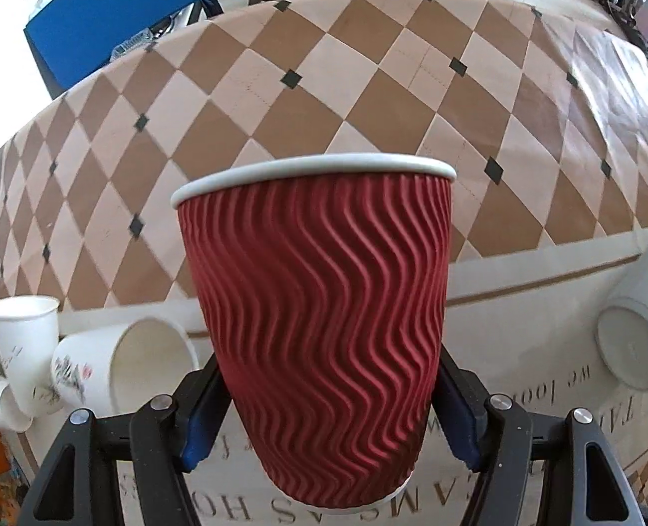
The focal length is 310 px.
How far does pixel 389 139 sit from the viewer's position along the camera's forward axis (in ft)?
0.570

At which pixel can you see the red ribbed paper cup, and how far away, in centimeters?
(323, 320), 6.3 centimeters

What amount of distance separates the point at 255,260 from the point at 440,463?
189mm

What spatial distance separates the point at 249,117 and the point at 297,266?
0.161 metres

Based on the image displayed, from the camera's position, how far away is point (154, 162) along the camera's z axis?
0.185 meters

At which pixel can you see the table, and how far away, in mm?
(278,86), 181 mm

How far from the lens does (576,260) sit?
16.0cm

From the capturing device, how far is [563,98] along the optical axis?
166 mm

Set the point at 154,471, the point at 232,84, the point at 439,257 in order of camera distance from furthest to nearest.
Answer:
the point at 232,84 → the point at 439,257 → the point at 154,471

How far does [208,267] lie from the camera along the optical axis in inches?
2.69

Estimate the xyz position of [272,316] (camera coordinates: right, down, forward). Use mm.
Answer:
(-11, 11, 64)

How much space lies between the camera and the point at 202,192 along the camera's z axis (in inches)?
2.47

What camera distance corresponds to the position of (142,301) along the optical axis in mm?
181

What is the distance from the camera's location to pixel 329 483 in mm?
76

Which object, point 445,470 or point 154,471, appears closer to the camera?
point 154,471

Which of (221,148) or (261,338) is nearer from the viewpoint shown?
(261,338)

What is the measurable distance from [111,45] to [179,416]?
905 millimetres

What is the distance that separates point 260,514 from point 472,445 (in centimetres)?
19.3

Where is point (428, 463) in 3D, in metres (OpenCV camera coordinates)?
(0.068, 0.132, 0.161)
